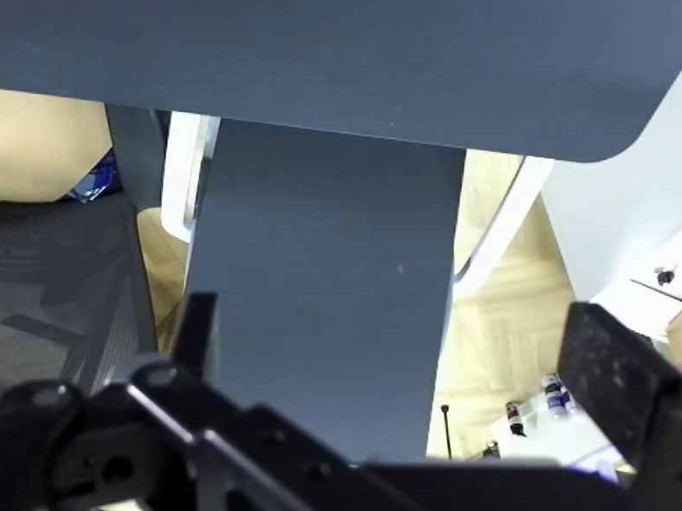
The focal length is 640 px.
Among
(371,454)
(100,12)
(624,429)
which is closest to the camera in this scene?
(624,429)

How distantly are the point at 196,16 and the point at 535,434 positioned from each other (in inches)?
91.26

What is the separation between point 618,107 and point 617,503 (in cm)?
82.1

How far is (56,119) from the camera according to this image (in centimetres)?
108.8

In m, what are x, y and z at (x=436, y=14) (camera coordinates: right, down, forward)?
(0.105, -0.271, 0.730)

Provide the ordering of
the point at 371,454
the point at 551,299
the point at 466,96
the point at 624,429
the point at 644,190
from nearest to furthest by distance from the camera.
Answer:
1. the point at 624,429
2. the point at 466,96
3. the point at 371,454
4. the point at 644,190
5. the point at 551,299

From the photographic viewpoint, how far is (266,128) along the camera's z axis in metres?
1.10

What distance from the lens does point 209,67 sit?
76.7 cm

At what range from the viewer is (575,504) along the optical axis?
9.3 cm

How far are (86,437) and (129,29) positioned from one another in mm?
723

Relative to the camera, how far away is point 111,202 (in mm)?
1223

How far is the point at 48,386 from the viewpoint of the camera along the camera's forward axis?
0.341ft

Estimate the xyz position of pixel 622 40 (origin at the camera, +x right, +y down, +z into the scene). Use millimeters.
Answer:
(315, -244, 758)

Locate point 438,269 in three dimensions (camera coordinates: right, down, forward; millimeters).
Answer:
(162, 24, 1104)

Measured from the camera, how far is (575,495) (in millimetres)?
95

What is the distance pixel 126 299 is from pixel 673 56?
0.87 meters

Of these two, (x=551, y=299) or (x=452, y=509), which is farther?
(x=551, y=299)

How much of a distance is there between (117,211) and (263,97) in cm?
54.3

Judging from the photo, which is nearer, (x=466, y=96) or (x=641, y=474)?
(x=641, y=474)

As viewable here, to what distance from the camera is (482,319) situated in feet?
7.61

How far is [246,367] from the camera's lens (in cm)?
101.1

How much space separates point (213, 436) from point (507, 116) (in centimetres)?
79.7

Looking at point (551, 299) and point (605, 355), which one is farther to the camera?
point (551, 299)
